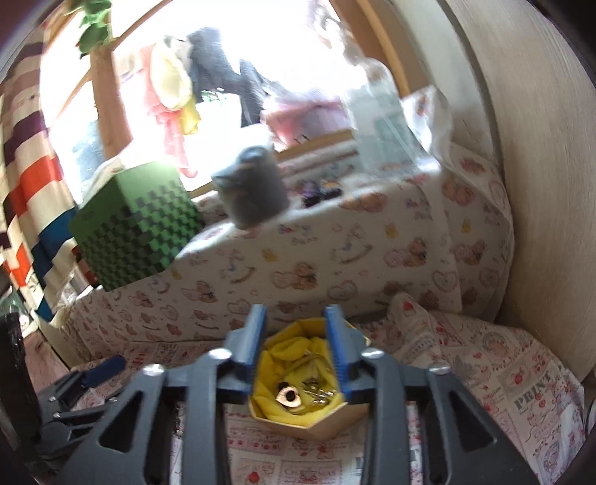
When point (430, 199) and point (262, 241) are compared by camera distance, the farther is point (262, 241).
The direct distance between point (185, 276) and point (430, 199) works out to 29.8 centimeters.
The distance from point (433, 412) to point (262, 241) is 21.5 centimeters.
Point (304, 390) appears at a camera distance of 18.6 centimeters.
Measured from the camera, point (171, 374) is 6.6 centimeters away.
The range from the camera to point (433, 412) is 4.8 centimeters.
